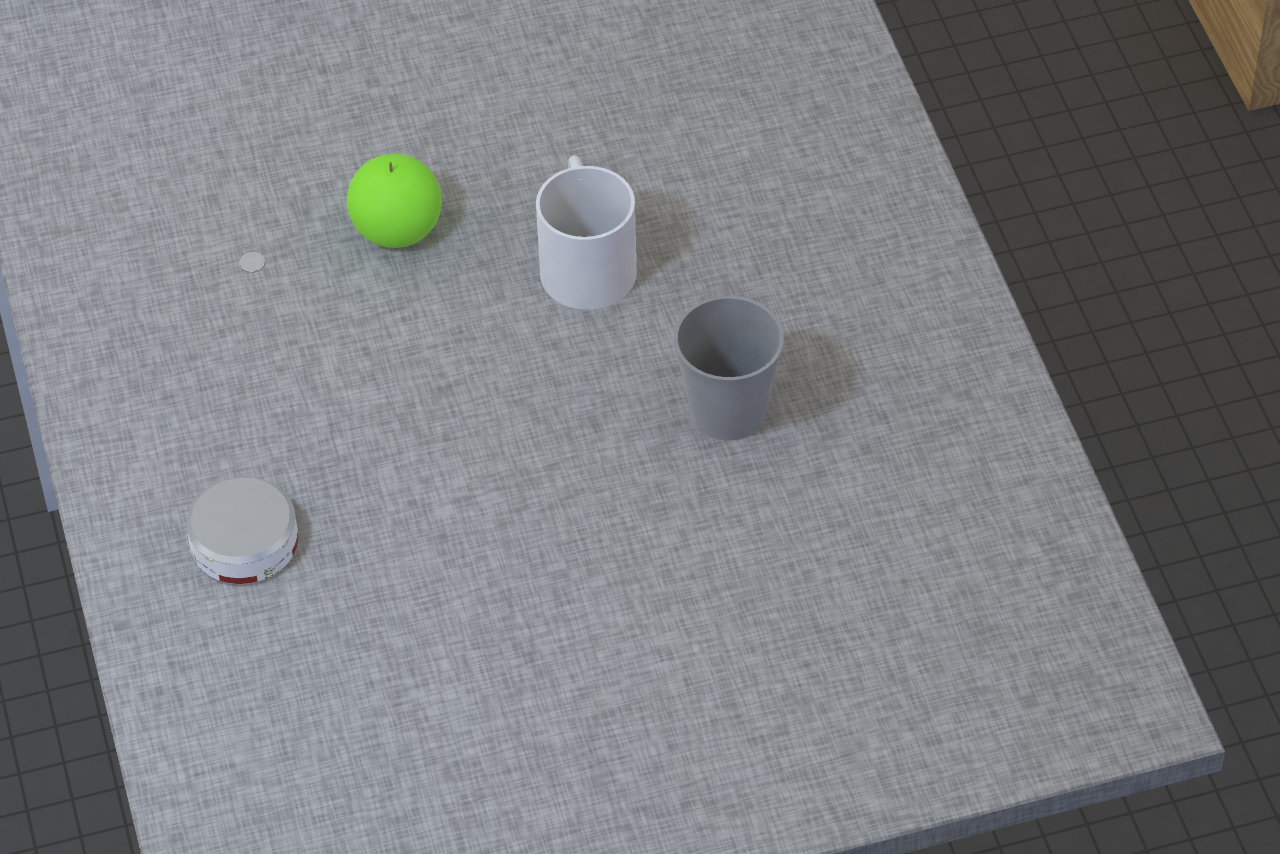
From the mug at pixel 586,236 to the coin at pixel 252,262 it is 0.9 feet.
Looking at the point at 76,599 and the coin at pixel 252,262, what sits nearer the lens is the coin at pixel 252,262.
The distance from the camera to the mug at pixel 586,236 comes out to 10.0 feet.
From the lens, the can at pixel 242,530 is about 9.3 feet away.
